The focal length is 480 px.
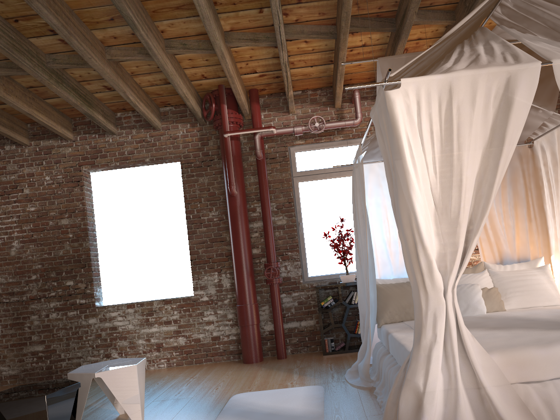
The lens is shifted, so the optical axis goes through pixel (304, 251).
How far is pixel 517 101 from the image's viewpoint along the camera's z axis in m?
2.64

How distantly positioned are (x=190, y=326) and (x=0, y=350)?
2505 millimetres

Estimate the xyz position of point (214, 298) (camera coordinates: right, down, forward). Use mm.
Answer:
(-1150, 608, 6220)

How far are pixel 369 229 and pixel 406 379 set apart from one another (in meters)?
1.93

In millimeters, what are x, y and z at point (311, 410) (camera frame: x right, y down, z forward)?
(66, 1215, 3694)

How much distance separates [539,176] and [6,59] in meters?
5.41

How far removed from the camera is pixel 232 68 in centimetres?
500

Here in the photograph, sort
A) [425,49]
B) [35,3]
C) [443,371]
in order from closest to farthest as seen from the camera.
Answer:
1. [443,371]
2. [35,3]
3. [425,49]

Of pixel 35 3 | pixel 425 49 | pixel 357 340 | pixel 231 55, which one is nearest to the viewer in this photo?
pixel 35 3

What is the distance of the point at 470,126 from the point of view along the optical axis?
2.66 metres

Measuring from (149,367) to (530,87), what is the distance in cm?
536

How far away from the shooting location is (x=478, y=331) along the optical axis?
3.52 metres

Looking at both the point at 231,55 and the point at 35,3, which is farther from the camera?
the point at 231,55

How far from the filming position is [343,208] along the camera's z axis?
20.6 feet

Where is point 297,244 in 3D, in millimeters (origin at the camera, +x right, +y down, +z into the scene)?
(-88, -90, 6206)

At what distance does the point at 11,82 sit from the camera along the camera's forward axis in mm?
5091

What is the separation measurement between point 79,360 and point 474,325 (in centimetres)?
497

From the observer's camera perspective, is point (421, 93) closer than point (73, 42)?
Yes

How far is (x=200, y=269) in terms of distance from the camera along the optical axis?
623 centimetres

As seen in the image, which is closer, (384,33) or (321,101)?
(384,33)

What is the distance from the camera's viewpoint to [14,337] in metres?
6.28

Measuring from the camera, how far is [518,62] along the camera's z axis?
2704mm

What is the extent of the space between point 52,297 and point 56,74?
9.44 feet
